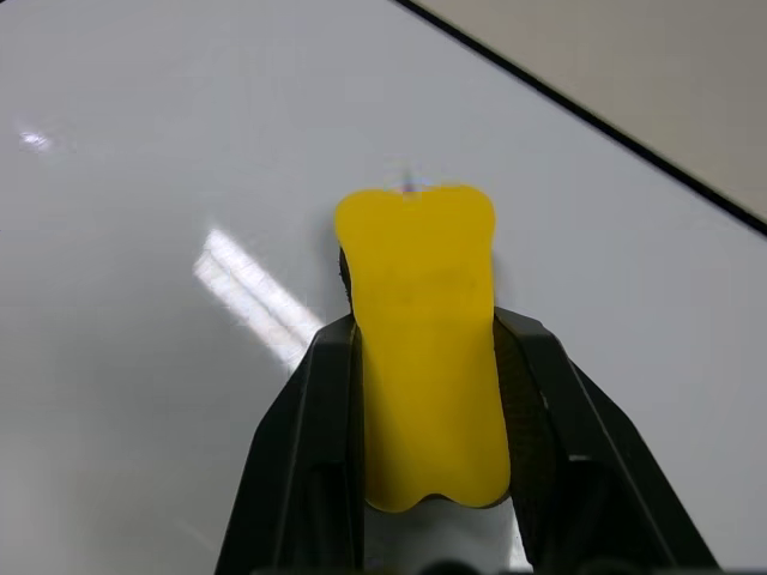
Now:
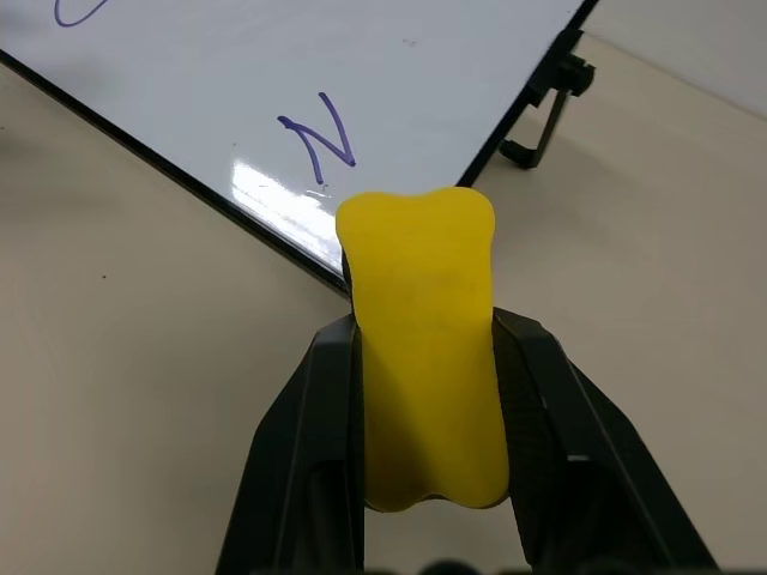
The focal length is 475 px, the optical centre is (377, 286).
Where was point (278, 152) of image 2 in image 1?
out of view
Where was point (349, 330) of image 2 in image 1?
on the gripper
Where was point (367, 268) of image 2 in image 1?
moved
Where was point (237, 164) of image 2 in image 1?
out of view
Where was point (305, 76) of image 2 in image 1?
hidden
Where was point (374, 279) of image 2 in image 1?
moved
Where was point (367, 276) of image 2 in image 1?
moved
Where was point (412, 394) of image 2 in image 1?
moved
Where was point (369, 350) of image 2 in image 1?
moved
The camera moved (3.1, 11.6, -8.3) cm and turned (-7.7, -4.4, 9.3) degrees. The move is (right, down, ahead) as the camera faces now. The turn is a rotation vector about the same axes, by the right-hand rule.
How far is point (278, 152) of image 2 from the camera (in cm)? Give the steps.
Match in image 1: out of view, so can't triangulate
Estimated depth ≈ 19.6 cm
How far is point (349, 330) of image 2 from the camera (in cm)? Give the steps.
Match in image 1: it moves with the camera, so can't triangulate
Estimated depth ≈ 8.8 cm
